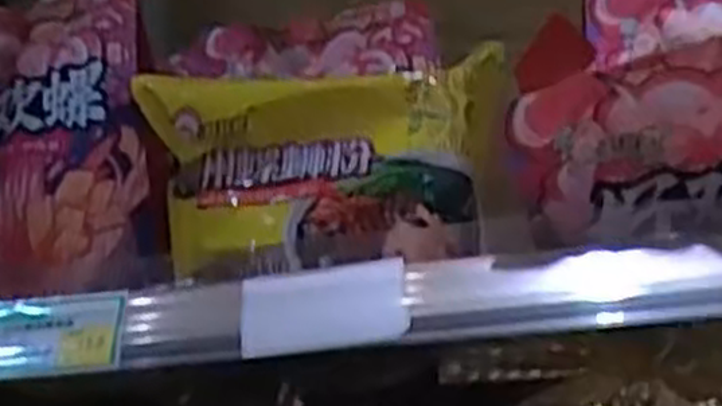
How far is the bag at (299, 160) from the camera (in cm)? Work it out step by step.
Edges: (142, 114), (510, 80)
Actual size ≈ 23.5 cm
Size in pixels = √((510 - 142)² + (114 - 80)²) = 370 px
Focal length ≈ 1020 px
Distance = focal length · actual size / size in pixels = 1020 · 23.5 / 370 = 64.8 cm
